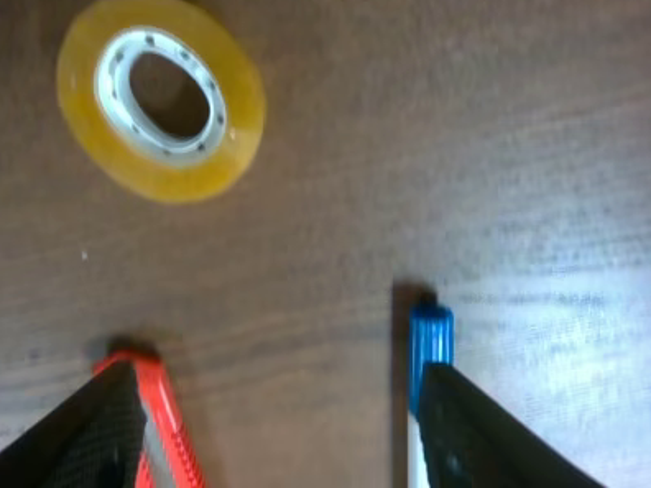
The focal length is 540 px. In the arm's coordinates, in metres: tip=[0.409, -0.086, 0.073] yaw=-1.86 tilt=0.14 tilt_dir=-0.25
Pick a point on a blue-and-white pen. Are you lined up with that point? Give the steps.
Blue-and-white pen: pixel (431, 339)
Spot straight below the gripper: (285, 227)
Offset right in the image ~ 0.047 m
Offset up in the image ~ -0.034 m
Image right, in the arm's axes = (cos(yaw), sin(yaw)) = (cos(-1.86), sin(-1.86)) = (-0.285, -0.958)
Image up, in the arm's axes = (-sin(yaw), cos(yaw)) = (0.958, -0.285)
Move = offset right * image right + offset up * image up = 0.047 * (-0.285, -0.958) + (-0.034) * (0.958, -0.285) = (-0.046, -0.035) m
New position = tip + move = (0.409, -0.086) + (-0.046, -0.035) = (0.363, -0.121) m
Length of the move = sqrt((-0.046)**2 + (-0.035)**2) = 0.058 m
Lined up (within 0.02 m)? 0.058 >= 0.02, so no
